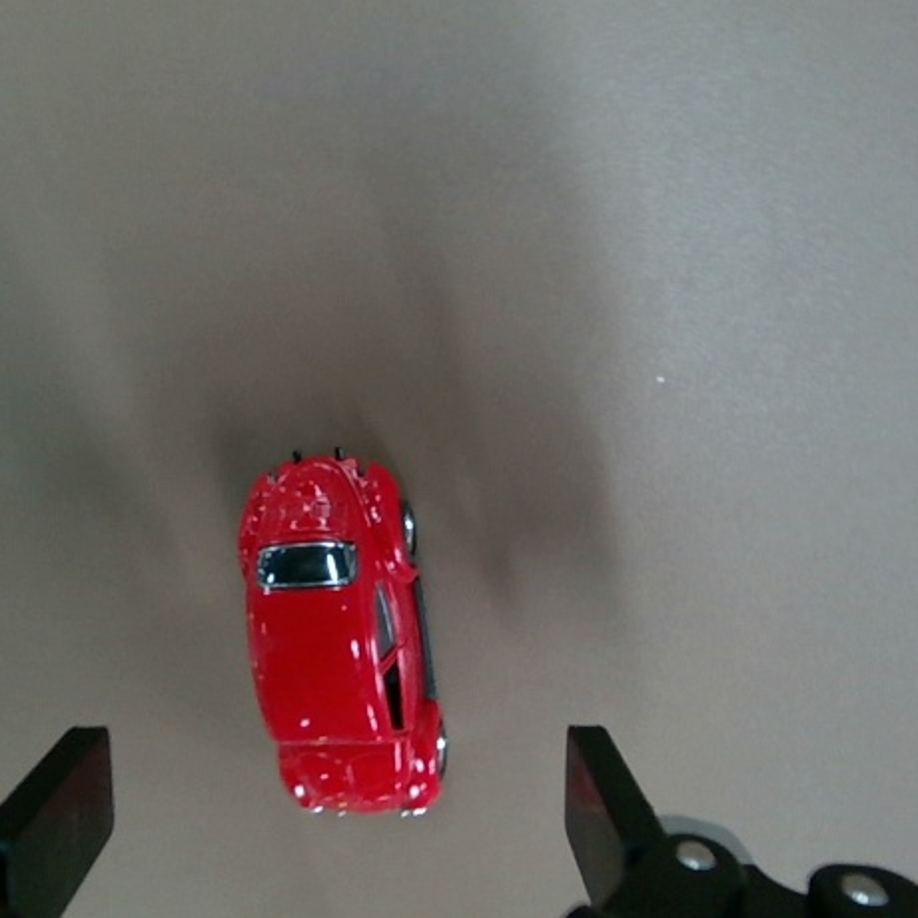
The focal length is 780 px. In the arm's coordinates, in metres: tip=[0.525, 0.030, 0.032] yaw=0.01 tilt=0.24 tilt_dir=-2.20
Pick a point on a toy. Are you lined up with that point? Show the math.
Toy: pixel (340, 659)
Going straight down, the gripper lands at: (349, 713)
Error right in the image ≈ -0.002 m
Error up in the image ≈ 0.013 m
Image right, in the arm's axes = (cos(yaw), sin(yaw)) = (cos(0.01), sin(0.01)) = (1.000, 0.010)
Image up, in the arm's axes = (-sin(yaw), cos(yaw)) = (-0.010, 1.000)
Move = error right × image right + error up × image up = -0.002 × (1.000, 0.010) + 0.013 × (-0.010, 1.000) = (-0.002, 0.013) m
Target = tip + move = (0.525, 0.030) + (-0.002, 0.013) = (0.523, 0.043) m
Distance to move = √((-0.002)² + 0.013²) = 0.013 m
Lined up (within 0.02 m)? 0.013 < 0.02, so yes
